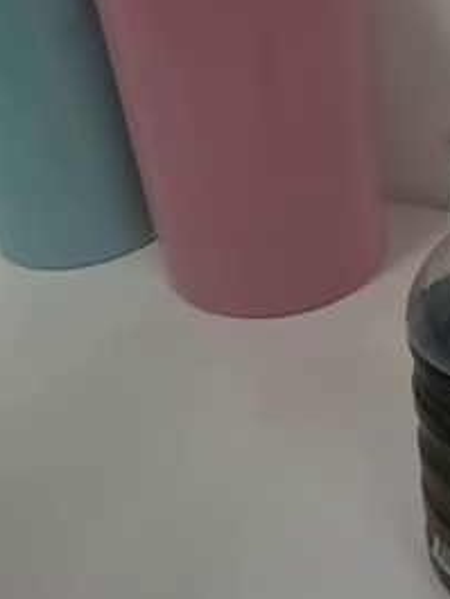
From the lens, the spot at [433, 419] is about 32.3 centimetres away.
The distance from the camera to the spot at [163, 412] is 49.1 centimetres.
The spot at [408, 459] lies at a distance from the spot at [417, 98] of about 25.2 centimetres.
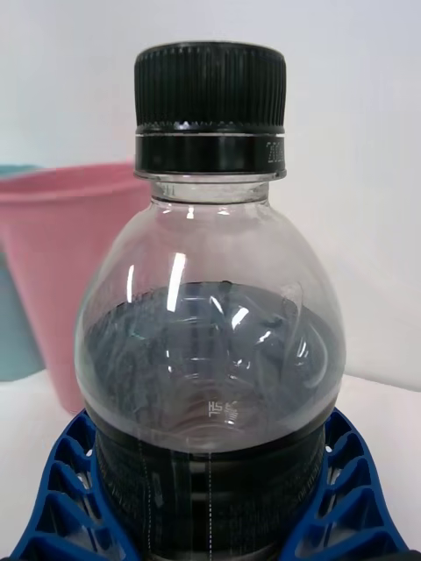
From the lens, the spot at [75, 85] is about 36.2 centimetres away.
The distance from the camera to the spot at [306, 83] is 27.7 centimetres.
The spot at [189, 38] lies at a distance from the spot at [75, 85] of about 14.0 centimetres.
